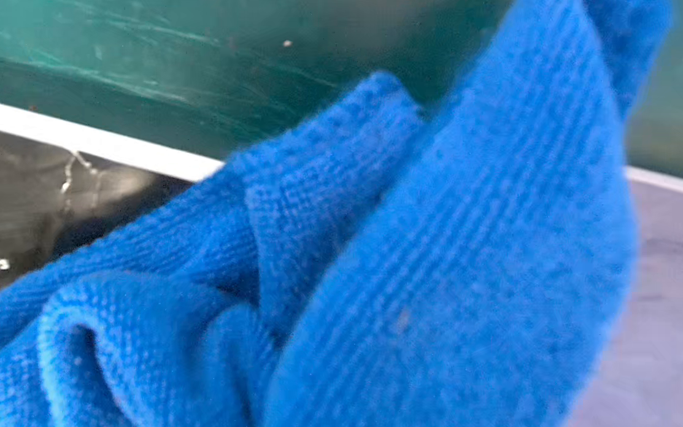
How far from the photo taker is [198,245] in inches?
2.97

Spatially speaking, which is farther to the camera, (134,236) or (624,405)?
(624,405)

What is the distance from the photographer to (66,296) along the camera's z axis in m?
0.065

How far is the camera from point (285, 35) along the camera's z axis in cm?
8.6

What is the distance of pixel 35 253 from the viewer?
8.5cm

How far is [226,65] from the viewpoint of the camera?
86 mm

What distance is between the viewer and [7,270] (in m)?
0.086

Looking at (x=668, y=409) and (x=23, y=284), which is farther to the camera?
(x=668, y=409)

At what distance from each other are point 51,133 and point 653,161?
0.132 metres

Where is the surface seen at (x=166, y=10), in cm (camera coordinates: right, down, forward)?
(-3.8, -4.1, 8.1)

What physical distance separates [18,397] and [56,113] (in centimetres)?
5.7

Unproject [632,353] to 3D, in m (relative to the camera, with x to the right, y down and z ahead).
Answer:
(0.065, 0.029, 0.116)

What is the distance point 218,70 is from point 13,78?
0.049 meters

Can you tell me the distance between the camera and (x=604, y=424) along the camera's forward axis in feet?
0.403

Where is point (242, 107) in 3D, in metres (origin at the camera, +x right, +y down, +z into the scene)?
(-0.023, -0.023, 0.090)

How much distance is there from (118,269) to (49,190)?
0.027 m

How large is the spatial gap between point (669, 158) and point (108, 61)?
0.409 ft

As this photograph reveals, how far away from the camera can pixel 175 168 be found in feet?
0.275

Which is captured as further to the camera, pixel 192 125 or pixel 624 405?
pixel 624 405

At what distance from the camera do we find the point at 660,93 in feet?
0.328

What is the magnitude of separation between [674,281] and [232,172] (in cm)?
10.1
